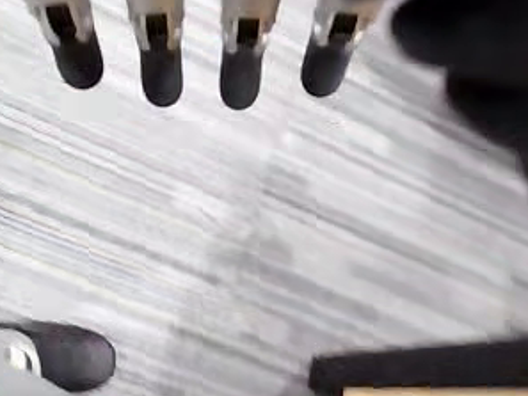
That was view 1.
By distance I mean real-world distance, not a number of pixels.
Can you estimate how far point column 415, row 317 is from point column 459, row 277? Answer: about 92mm
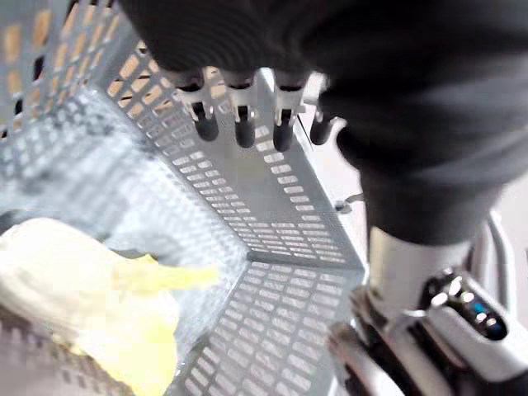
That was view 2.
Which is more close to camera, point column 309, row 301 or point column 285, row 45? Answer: point column 285, row 45
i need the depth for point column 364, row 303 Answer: about 111mm
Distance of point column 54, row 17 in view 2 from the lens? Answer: about 118mm
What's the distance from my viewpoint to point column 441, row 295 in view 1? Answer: about 698mm
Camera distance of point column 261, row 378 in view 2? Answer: about 258mm
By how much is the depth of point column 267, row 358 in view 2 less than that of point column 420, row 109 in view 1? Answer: 533mm
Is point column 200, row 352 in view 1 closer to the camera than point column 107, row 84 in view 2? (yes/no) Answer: no
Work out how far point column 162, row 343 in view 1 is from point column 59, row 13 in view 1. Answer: about 466mm
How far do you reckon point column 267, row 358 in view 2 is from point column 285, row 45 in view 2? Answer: about 292mm
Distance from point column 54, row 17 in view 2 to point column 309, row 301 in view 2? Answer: about 304mm
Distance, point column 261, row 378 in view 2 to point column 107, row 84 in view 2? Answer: about 328mm
